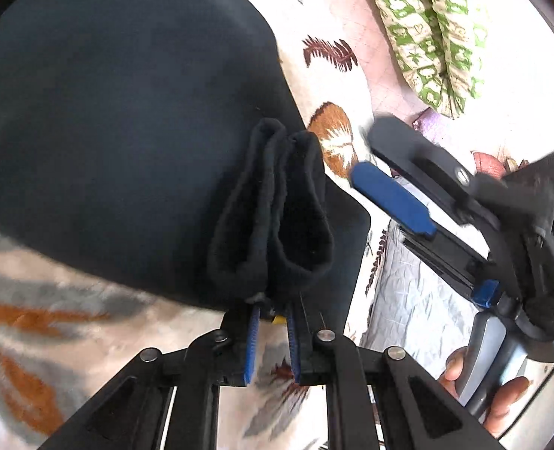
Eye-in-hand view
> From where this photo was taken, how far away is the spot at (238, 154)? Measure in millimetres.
108 millimetres from the camera.
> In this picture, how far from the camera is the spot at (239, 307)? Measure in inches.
That's 3.8 inches.
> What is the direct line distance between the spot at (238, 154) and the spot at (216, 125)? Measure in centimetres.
Roughly 1.8 centimetres.
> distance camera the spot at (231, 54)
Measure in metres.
The depth is 0.093 metres.
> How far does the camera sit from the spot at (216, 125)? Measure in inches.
Close to 3.8 inches.
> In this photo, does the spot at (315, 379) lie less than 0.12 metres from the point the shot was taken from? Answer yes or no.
yes
